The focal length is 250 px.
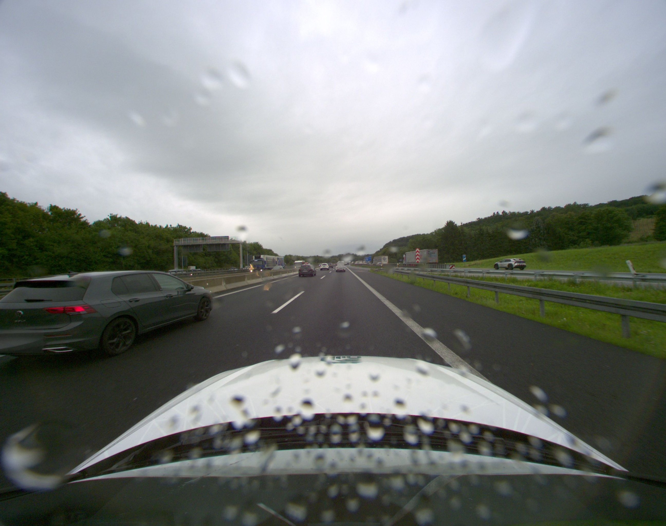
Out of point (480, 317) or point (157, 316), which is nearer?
point (157, 316)

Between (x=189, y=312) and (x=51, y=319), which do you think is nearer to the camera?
(x=51, y=319)

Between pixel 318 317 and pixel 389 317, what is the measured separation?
2008 millimetres

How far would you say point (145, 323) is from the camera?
5.01m

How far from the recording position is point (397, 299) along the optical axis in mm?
10266

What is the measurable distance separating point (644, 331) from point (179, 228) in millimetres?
88206

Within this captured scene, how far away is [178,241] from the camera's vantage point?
2803 inches

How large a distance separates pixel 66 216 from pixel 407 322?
64.3 m

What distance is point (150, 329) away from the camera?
5034 mm

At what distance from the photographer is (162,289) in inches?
212

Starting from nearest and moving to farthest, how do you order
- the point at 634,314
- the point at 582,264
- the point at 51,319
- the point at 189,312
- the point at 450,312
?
the point at 51,319, the point at 634,314, the point at 189,312, the point at 450,312, the point at 582,264

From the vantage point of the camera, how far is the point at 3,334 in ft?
9.62

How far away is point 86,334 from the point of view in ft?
12.5

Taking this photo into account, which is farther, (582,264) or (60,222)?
(60,222)

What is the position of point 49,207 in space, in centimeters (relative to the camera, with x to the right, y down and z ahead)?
(-4937, -920, 4275)

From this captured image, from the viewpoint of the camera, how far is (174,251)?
7045 centimetres

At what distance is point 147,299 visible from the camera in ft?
16.4

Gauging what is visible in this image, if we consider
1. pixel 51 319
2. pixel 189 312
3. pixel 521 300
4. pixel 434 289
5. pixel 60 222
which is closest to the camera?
pixel 51 319

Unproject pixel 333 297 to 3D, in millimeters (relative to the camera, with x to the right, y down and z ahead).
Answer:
(-165, 1595, 11129)

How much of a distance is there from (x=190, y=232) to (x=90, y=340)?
282 ft

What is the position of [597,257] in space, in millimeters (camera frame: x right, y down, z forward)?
(32661, -511, 31332)

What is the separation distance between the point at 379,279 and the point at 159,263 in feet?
190

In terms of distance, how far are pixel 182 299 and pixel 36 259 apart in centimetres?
5064
